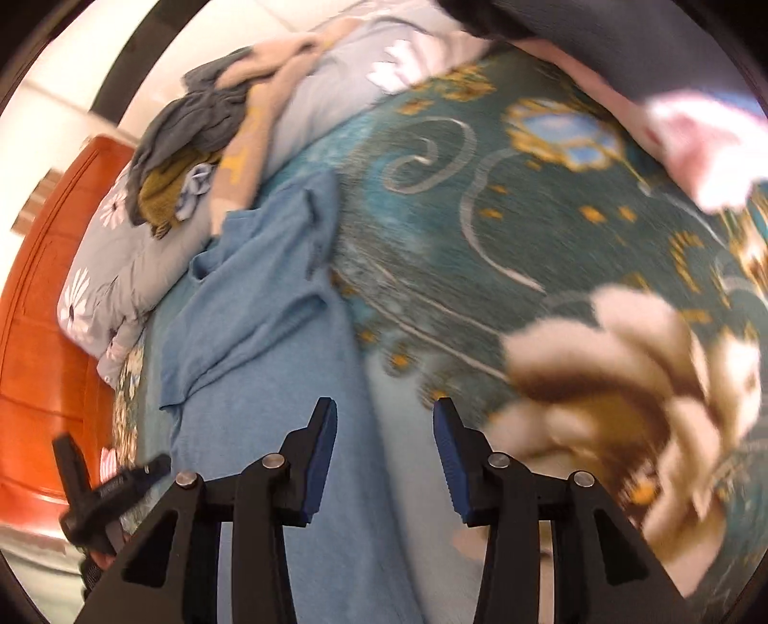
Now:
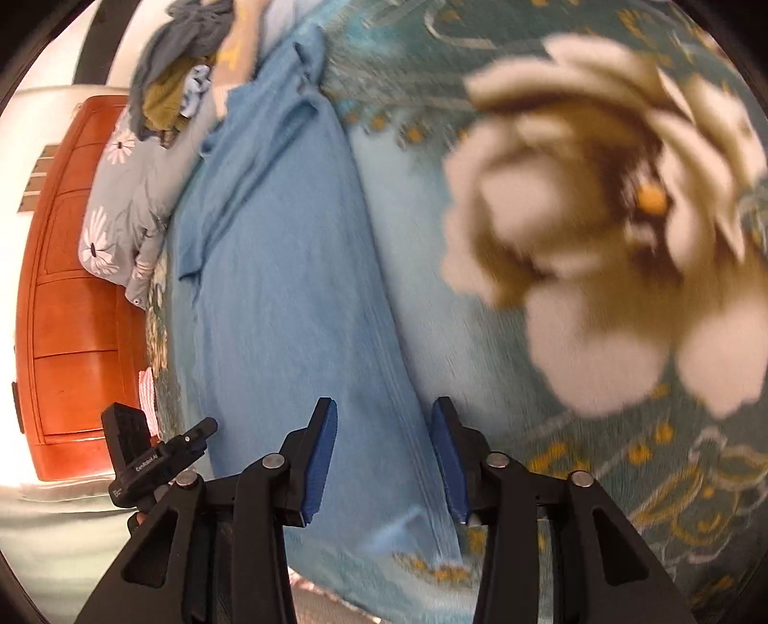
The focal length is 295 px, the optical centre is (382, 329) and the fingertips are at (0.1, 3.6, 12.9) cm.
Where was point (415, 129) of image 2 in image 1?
[442, 389]
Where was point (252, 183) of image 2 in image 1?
[247, 355]
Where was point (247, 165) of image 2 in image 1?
[243, 334]
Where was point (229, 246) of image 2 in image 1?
[218, 405]
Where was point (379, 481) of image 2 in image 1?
out of view
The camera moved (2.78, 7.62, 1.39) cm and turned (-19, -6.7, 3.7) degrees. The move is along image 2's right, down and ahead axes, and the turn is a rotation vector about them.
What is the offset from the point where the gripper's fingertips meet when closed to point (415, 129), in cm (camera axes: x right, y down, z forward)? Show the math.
Match in image 1: (442, 389)
Lens distortion: too large to triangulate
Depth by eye ≈ 11.6 cm
Right of the camera ≈ 1.6 cm
Down from the camera ≈ -9.5 cm
Offset = (right, down, depth) - fingertips = (1.6, -9.5, 11.6) - (0.1, 3.6, 12.9) = (1.5, -13.1, -1.3) cm
Between the fingers? no
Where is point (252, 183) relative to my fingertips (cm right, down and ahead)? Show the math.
Match in image 1: (247, 355)
Lens distortion: too large to triangulate
Depth by eye ≈ 21.4 cm
Right of the camera ≈ -11.3 cm
Down from the camera ≈ -12.7 cm
Offset = (right, down, depth) - fingertips = (-11.3, -12.7, 21.4) - (0.1, 3.6, 12.9) = (-11.4, -16.3, 8.5) cm
Between the fingers? no
